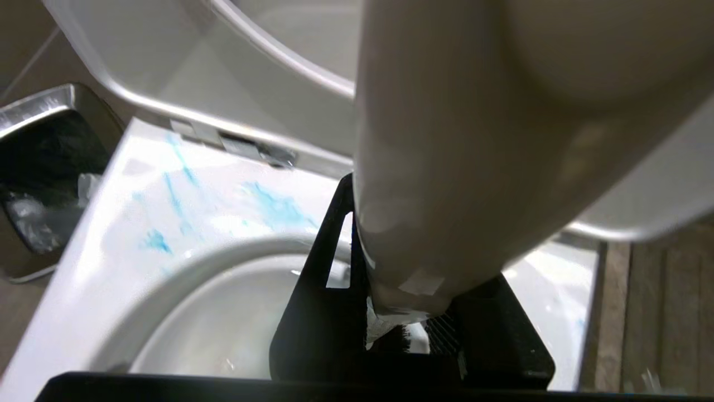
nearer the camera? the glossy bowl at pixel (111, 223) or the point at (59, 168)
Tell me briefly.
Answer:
The glossy bowl at pixel (111, 223).
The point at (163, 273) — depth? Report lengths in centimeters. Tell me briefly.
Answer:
Approximately 25.9 centimetres.
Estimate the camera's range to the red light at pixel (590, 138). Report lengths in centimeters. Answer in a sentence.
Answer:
I can't spot any red light.
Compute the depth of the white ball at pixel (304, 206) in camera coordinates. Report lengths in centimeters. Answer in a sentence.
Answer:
I can't find the white ball in this picture.
